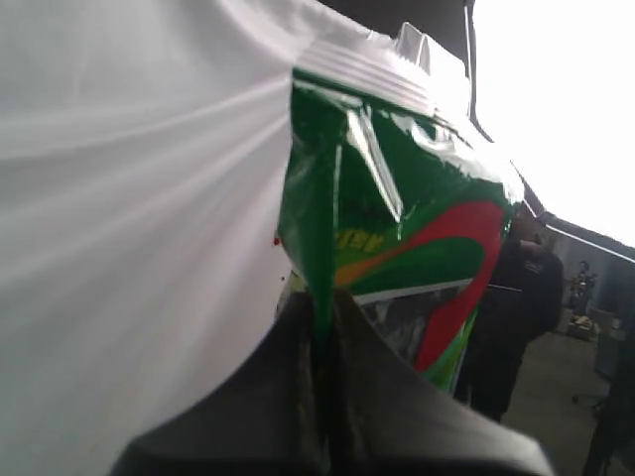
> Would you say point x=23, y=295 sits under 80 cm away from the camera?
yes
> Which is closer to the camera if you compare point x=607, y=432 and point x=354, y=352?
Point x=354, y=352 is nearer.
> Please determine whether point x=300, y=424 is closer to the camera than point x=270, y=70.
yes
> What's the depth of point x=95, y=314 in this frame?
Roughly 57.2 cm.
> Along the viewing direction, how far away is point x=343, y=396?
I'd estimate 7.3 cm.
